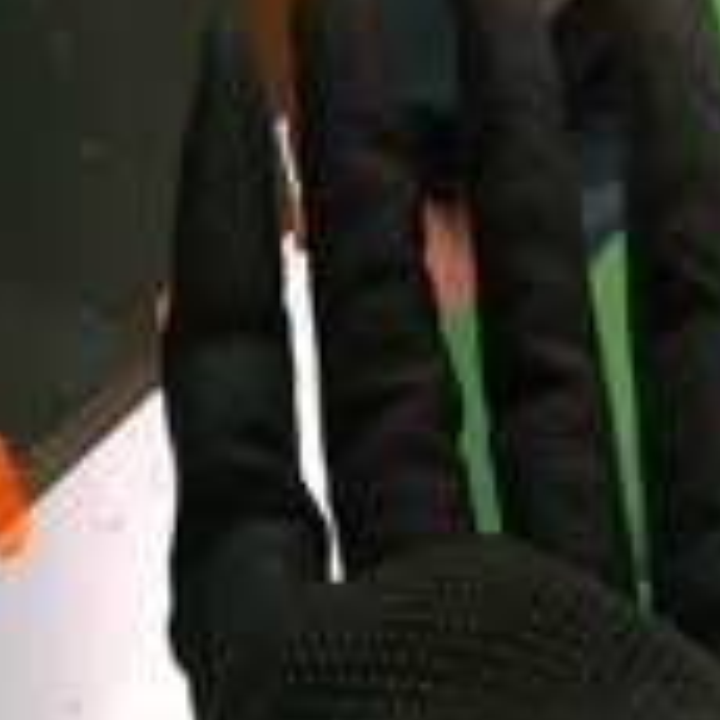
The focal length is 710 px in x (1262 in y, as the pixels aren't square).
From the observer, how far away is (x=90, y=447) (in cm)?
21.9

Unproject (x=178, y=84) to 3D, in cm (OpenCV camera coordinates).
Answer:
(-7.0, -6.2, 29.0)

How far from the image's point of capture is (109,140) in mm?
247

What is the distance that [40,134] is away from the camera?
22.0 centimetres

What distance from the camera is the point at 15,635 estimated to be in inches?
7.45

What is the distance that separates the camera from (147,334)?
248 mm

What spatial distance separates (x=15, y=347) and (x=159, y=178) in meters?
0.077

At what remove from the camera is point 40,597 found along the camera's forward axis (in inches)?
7.75

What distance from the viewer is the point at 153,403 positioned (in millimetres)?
247

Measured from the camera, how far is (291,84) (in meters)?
0.391

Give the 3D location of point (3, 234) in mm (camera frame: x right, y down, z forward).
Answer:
(-92, -19, 203)

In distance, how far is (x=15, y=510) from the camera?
0.635 feet

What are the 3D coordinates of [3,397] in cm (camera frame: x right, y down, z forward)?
(-8.7, 0.4, 19.6)
